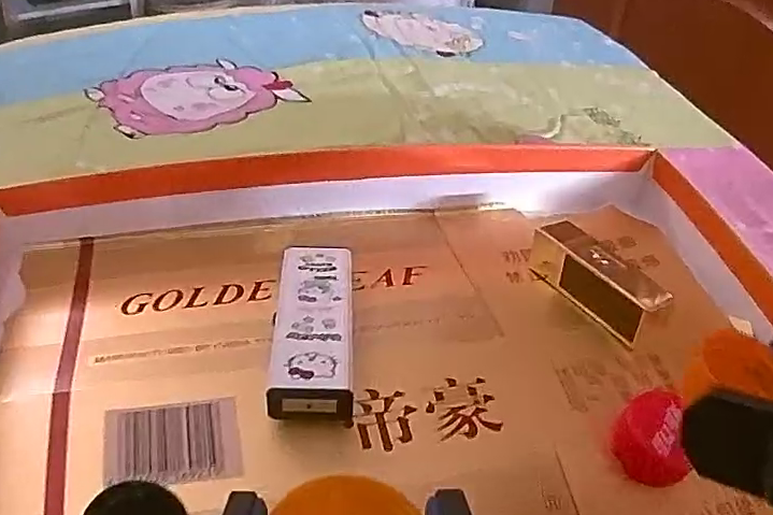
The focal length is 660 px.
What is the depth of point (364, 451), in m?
0.19
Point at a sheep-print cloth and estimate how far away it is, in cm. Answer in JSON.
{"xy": [185, 95], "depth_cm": 36.8}
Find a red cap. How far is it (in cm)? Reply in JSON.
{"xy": [647, 444], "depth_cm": 18.1}
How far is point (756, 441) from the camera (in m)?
0.10
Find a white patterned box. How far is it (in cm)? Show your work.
Position in the image: (311, 331)
Endpoints: (272, 335), (353, 337)
Span in the image = √((353 - 272)² + (337 - 335)²) = 81 px
Actual span ≈ 2.5 cm
Depth = focal length × actual span / span in the image = 660 × 2.5 / 81 = 20.4 cm
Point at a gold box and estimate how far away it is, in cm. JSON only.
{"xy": [604, 277], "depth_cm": 22.3}
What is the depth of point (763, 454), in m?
0.10
